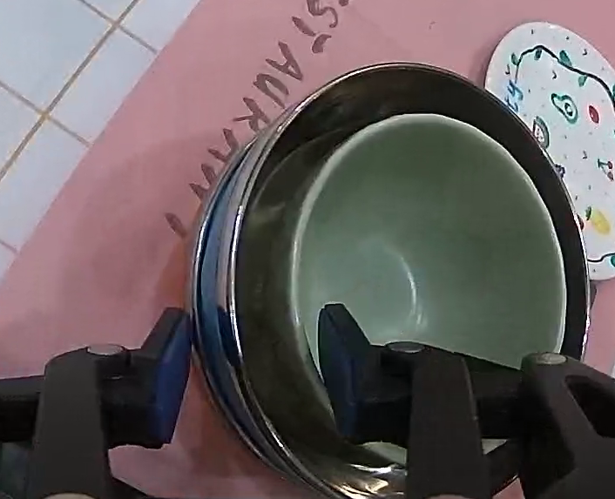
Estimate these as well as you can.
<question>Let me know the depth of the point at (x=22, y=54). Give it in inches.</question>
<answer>8.6 in.</answer>
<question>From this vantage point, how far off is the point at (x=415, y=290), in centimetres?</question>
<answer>Its depth is about 19.7 cm.</answer>
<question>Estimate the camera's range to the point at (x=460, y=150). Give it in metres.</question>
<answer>The point at (x=460, y=150) sits about 0.176 m away.</answer>
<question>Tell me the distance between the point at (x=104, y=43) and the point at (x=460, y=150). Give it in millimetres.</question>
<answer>approx 145 mm</answer>
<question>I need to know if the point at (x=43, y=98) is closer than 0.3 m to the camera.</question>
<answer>yes</answer>
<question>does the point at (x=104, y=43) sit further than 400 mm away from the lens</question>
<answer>no</answer>
